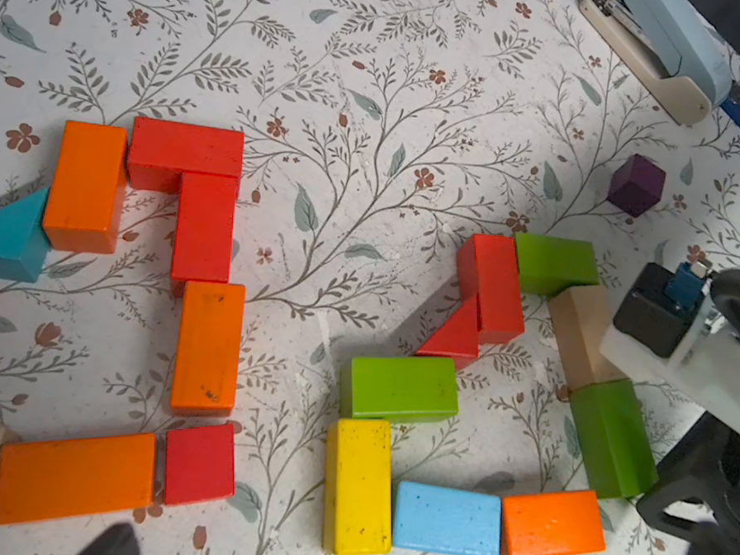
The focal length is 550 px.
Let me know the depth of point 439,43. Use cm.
approx. 43.7 centimeters
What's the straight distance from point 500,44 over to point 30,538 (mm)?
approx. 434 millimeters
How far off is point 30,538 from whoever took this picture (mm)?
approx. 267 millimeters
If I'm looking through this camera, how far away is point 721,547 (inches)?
approx. 3.3 inches
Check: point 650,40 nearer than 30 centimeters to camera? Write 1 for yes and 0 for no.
0
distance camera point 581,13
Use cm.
approx. 49.9 centimeters
